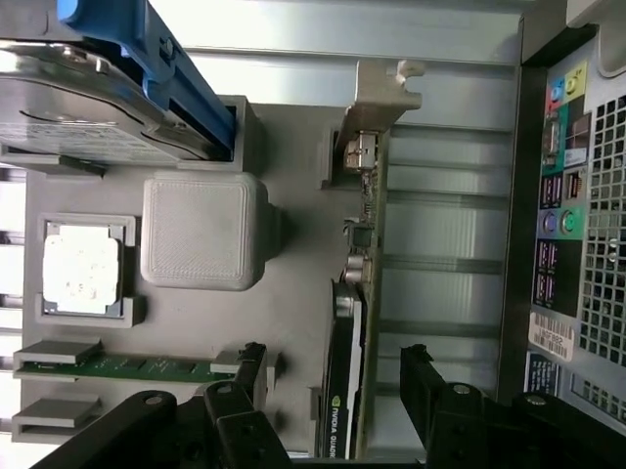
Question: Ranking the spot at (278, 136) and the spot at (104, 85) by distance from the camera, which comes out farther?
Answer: The spot at (278, 136).

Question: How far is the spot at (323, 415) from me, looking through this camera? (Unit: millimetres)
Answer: Approx. 162 millimeters.

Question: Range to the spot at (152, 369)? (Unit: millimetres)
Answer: Approx. 218 millimeters.

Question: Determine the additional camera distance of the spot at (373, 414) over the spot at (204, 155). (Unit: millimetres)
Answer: Approx. 52 millimeters.

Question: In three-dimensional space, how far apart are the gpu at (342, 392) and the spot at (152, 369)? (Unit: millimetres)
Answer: Approx. 121 millimeters.

